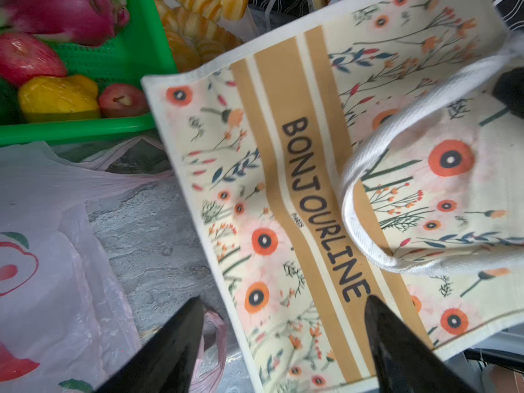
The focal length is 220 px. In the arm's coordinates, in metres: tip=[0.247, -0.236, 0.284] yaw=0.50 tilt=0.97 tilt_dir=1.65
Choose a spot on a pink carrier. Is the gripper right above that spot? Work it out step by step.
Pink carrier: pixel (28, 204)
Spot straight below the gripper: (183, 290)
Offset right in the picture ~ -0.179 m
Offset up in the picture ~ 0.089 m
Picture right, in the arm's axes = (cos(yaw), sin(yaw)) = (cos(0.50), sin(0.50)) = (0.878, 0.479)
Picture up, in the arm's axes = (-sin(yaw), cos(yaw)) = (-0.479, 0.878)
Move = offset right * picture right + offset up * picture up = -0.179 * (0.878, 0.479) + 0.089 * (-0.479, 0.878) = (-0.200, -0.008) m
New position = tip + move = (0.247, -0.236) + (-0.200, -0.008) = (0.047, -0.244) m
Length of the move = sqrt((-0.200)**2 + (-0.008)**2) = 0.200 m
Lined up (within 0.02 m)? 0.200 >= 0.02, so no
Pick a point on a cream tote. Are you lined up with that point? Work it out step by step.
Cream tote: pixel (316, 163)
Spot straight below the gripper: (183, 290)
Offset right in the picture ~ 0.071 m
Offset up in the picture ~ 0.108 m
Picture right, in the arm's axes = (cos(yaw), sin(yaw)) = (cos(0.50), sin(0.50)) = (0.878, 0.479)
Picture up, in the arm's axes = (-sin(yaw), cos(yaw)) = (-0.479, 0.878)
Move = offset right * picture right + offset up * picture up = 0.071 * (0.878, 0.479) + 0.108 * (-0.479, 0.878) = (0.011, 0.129) m
New position = tip + move = (0.247, -0.236) + (0.011, 0.129) = (0.258, -0.107) m
Length of the move = sqrt(0.011**2 + 0.129**2) = 0.129 m
Lined up (within 0.02 m)? 0.129 >= 0.02, so no
